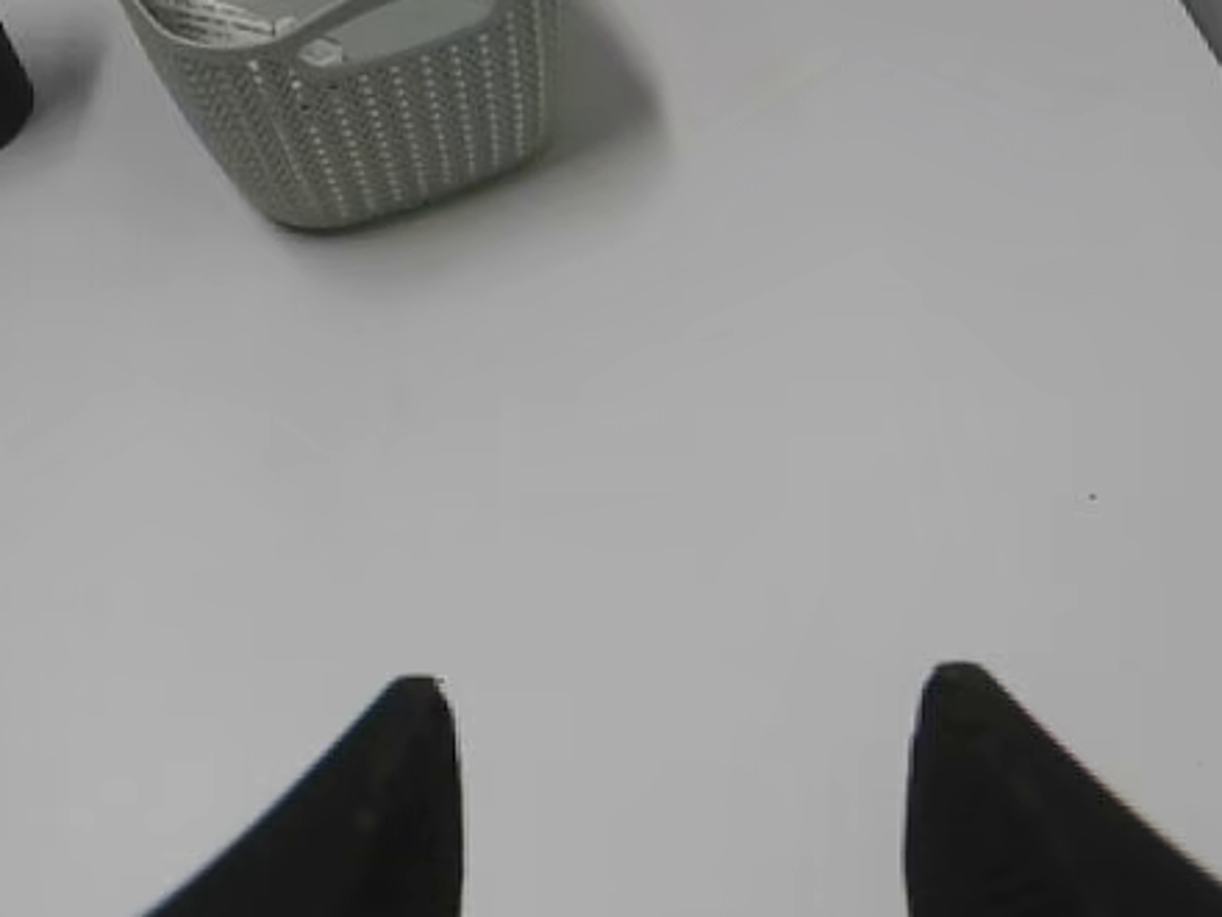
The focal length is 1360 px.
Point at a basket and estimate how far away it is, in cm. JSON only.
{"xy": [406, 98], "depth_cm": 45.1}
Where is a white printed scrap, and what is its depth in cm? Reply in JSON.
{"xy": [223, 12], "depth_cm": 52.0}
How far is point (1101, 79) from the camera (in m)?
0.523
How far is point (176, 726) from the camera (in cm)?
37.8
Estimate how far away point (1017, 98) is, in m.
0.520
